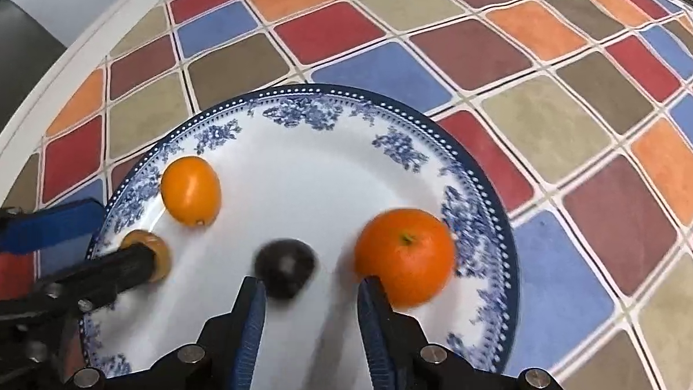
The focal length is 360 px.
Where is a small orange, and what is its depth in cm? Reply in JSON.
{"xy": [191, 192], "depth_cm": 16.6}
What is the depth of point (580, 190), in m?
0.153
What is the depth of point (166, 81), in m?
0.261
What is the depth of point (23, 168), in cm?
25.4
